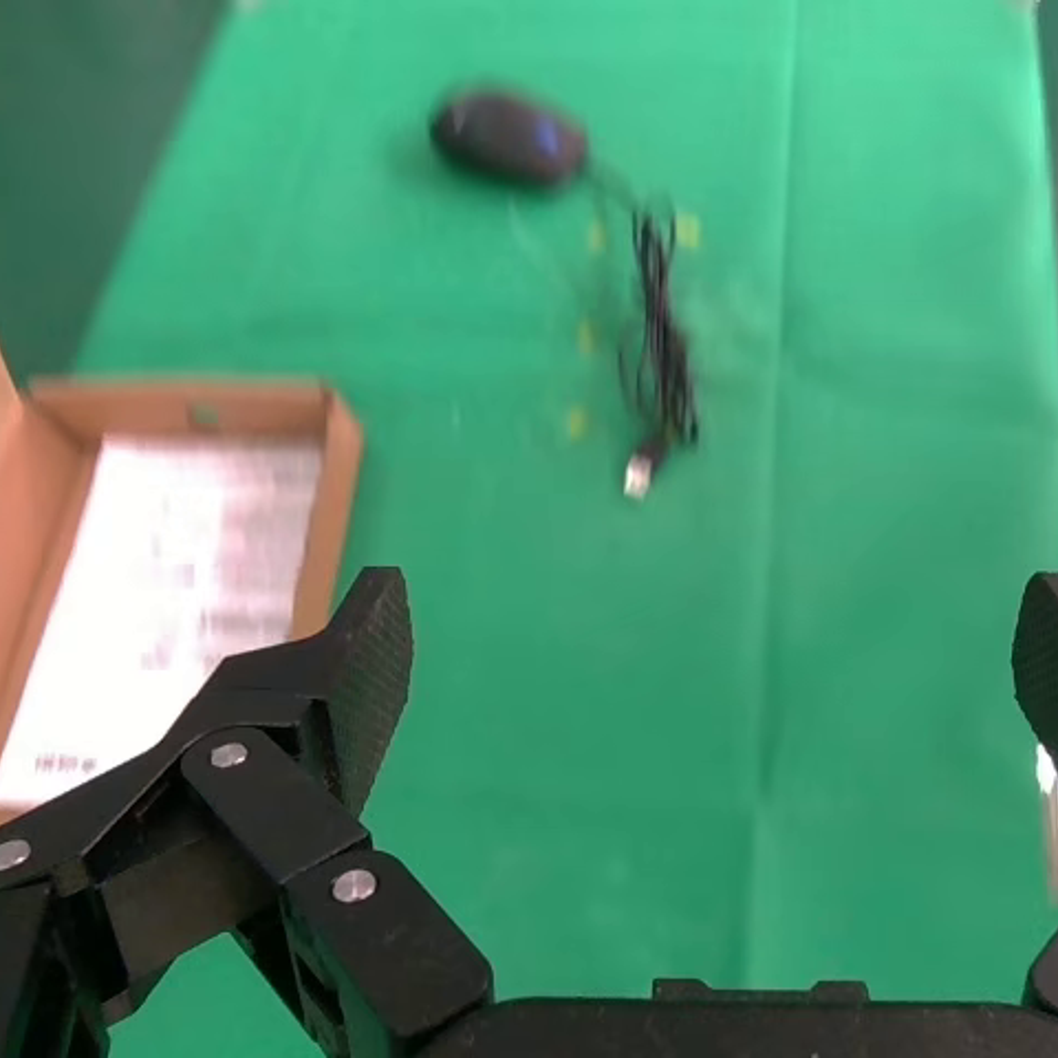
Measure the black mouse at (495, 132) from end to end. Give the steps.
Actual span: about 9.7 cm
Edges: (437, 113), (585, 163)
Span in the image = sqrt((585 - 437)^2 + (163 - 113)^2) = 156 px
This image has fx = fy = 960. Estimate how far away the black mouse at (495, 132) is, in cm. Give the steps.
Depth = focal length * actual span / span in the image = 960 * 9.7 / 156 = 59.7 cm
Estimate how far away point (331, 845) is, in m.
0.092
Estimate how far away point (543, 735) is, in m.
0.460
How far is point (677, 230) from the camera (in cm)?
57.9
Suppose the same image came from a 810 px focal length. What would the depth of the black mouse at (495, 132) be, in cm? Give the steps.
Depth = focal length * actual span / span in the image = 810 * 9.7 / 156 = 50.4 cm
